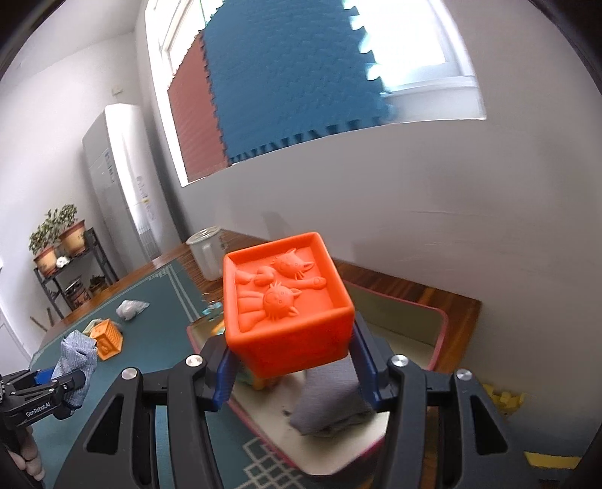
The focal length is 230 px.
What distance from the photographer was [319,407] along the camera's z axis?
140 millimetres

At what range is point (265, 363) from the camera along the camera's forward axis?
0.096m

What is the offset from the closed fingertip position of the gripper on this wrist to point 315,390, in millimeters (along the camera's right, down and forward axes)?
(13, 64, 22)

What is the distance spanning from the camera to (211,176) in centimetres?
77.4

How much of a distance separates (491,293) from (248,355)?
11.68 inches

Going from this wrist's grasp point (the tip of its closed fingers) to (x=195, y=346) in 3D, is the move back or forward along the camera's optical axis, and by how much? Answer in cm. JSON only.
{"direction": "forward", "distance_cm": 9.9}

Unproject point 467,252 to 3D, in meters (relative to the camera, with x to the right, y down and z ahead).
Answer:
(0.211, -0.005, 0.227)

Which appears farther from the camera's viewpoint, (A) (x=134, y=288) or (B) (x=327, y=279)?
(A) (x=134, y=288)

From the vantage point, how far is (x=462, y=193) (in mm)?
203

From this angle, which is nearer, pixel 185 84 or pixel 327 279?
pixel 327 279

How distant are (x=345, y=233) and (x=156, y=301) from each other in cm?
45.6

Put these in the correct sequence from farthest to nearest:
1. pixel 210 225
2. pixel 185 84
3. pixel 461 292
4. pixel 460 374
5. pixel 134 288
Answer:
pixel 210 225 > pixel 185 84 > pixel 134 288 > pixel 461 292 > pixel 460 374

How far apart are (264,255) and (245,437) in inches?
7.36

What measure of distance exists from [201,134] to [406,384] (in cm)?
94.2

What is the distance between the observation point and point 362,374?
0.080m

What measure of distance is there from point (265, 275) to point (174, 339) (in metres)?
0.326

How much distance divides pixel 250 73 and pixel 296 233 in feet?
1.356

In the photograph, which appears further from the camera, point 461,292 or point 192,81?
point 192,81

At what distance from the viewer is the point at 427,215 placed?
10.03 inches

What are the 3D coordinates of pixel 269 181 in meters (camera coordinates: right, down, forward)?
(-0.060, -0.170, 0.502)

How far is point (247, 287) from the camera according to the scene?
105 mm

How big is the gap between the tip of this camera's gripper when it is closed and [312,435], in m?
0.127

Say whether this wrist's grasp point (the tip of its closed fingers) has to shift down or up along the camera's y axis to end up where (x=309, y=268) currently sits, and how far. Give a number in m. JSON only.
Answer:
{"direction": "up", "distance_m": 0.031}

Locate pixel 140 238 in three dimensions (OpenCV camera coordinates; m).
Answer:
(-0.989, -0.115, 1.225)

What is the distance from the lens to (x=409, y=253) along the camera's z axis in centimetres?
30.3

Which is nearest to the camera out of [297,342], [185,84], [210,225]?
[297,342]

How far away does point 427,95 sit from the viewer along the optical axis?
0.221m
